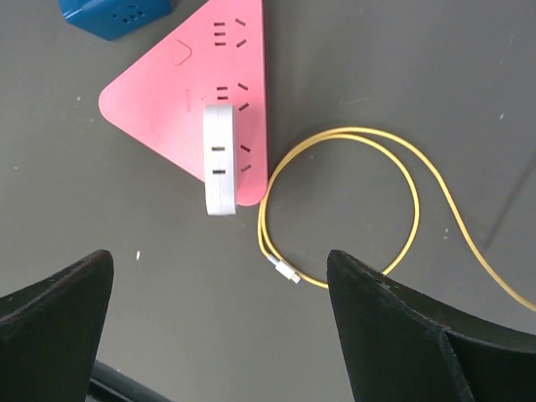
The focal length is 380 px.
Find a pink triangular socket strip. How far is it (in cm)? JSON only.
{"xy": [208, 63], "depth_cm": 25.8}
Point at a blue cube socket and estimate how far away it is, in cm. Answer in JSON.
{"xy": [108, 3], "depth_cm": 24.7}
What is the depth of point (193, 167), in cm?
26.9
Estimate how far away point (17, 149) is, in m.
0.35
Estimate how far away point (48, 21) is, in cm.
32.0
